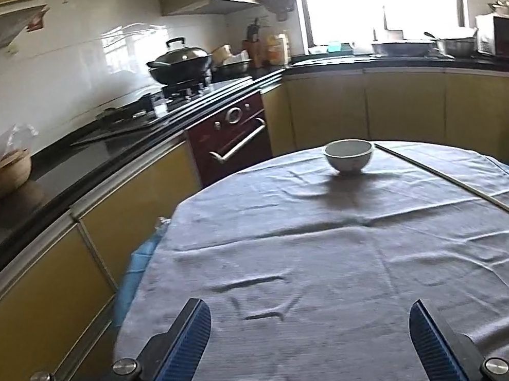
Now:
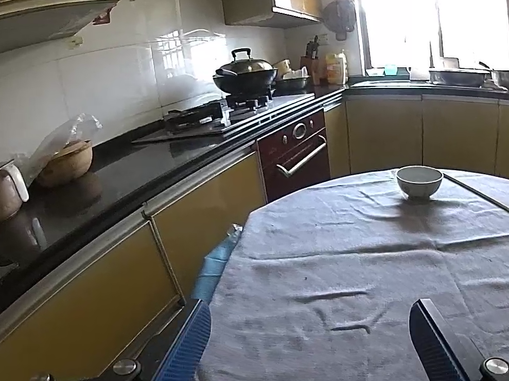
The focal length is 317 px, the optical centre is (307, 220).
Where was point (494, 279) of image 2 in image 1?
[425, 253]
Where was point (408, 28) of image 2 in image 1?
[350, 3]
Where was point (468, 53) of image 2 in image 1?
[412, 25]
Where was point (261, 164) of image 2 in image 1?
[192, 153]
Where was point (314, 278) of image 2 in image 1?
[232, 266]
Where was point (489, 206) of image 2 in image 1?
[425, 175]
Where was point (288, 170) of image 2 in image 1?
[222, 157]
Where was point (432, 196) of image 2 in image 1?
[364, 170]
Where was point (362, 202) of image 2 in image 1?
[289, 182]
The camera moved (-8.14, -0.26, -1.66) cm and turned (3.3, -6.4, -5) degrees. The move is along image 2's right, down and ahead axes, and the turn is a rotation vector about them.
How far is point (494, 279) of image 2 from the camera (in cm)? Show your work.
Match in image 1: (425, 253)
Lens distortion: too large to triangulate
Depth by eye ≈ 43.7 cm
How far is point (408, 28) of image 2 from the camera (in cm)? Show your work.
Match in image 1: (350, 3)
Lens distortion: too large to triangulate
Depth by eye ≈ 184.0 cm
